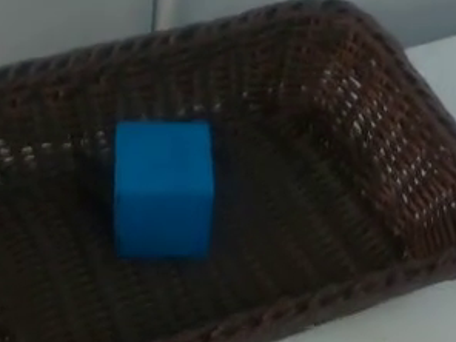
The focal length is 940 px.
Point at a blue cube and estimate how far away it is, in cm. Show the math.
Location: (164, 168)
Edge pixels: (164, 122), (164, 258)
Size in pixels = 258 - 122 = 136 px
True size: about 7.0 cm
Distance from the camera = focal length * true size / size in pixels = 940 * 7.0 / 136 = 48.4 cm
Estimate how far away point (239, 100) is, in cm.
55.6
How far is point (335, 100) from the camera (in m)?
0.555
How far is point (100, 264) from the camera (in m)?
0.500
